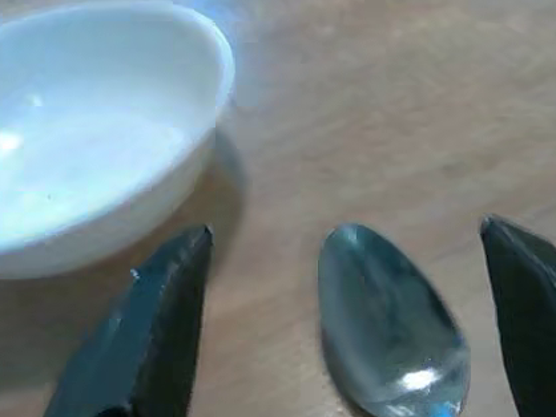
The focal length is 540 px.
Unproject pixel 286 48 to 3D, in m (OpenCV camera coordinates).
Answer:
(0.005, -0.088, 0.288)

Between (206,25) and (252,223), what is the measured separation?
0.276 ft

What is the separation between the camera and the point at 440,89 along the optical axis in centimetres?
24.6

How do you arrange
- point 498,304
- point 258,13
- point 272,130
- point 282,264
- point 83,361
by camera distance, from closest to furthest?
point 83,361, point 498,304, point 282,264, point 272,130, point 258,13

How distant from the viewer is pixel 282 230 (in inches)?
7.89

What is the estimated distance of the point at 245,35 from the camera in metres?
0.30

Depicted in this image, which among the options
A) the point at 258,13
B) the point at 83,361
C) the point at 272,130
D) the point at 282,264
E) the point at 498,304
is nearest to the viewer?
the point at 83,361

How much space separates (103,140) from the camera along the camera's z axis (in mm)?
244

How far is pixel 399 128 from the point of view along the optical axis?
0.23m

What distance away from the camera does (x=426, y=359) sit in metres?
0.15

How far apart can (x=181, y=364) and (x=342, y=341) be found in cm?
8.5

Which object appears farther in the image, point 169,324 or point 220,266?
point 220,266

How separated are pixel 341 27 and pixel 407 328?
0.641ft

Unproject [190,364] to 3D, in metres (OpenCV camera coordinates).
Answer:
(-0.014, 0.026, 0.093)

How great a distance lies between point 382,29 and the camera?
0.29 meters

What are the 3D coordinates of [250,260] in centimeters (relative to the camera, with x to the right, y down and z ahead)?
(-0.9, 1.8, 19.3)

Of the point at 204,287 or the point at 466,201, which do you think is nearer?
the point at 204,287

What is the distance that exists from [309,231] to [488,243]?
10.0 cm

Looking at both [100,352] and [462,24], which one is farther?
[462,24]

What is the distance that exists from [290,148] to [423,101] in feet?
0.22

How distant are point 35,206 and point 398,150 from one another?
0.15 meters

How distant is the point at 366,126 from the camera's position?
9.27 inches

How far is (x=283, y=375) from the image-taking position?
163 millimetres
